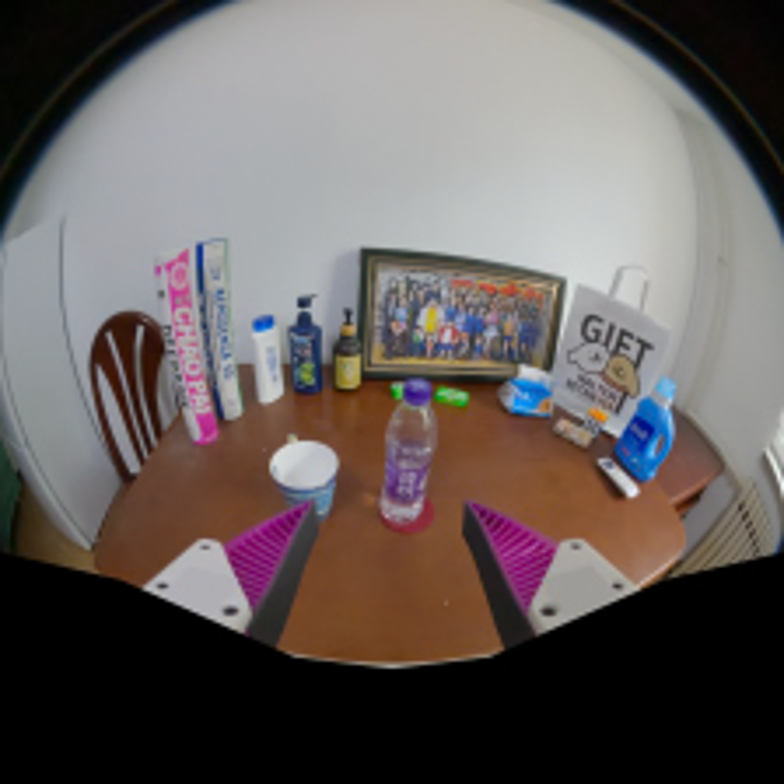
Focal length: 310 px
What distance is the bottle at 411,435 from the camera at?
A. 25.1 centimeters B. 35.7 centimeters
B.

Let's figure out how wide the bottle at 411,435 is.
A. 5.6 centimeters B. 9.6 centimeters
A.

